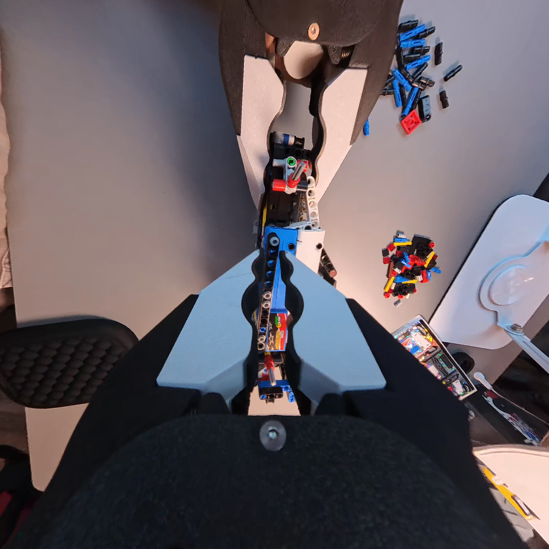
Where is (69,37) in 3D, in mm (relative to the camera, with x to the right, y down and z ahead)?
(-172, -200, 194)

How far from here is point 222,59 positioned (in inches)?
5.05

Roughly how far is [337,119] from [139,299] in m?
0.288

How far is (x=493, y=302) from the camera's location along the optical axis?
0.340 metres

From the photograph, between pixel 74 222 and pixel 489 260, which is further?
pixel 489 260

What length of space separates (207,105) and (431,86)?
223mm

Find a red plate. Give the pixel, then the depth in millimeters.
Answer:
[411,121], 243 millimeters

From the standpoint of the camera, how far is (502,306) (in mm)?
348

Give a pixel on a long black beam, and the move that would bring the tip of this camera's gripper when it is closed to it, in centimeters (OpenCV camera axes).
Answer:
[266,297], offset (-0.6, 3.1, 1.4)

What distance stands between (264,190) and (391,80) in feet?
0.590

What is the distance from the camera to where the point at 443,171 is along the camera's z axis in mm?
268

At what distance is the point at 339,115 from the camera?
0.492ft

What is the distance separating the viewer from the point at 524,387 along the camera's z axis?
135.4 centimetres

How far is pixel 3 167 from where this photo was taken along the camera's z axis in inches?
8.50

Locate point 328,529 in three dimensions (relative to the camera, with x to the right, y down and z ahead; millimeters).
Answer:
(9, 42, 38)

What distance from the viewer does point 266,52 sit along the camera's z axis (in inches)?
5.01

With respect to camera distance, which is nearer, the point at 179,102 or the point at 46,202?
the point at 179,102

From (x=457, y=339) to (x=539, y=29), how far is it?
1.234ft

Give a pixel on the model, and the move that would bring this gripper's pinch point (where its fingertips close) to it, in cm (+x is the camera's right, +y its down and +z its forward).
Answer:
(282, 237), offset (0.6, -1.1, 1.0)

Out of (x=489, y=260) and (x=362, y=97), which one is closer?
(x=362, y=97)
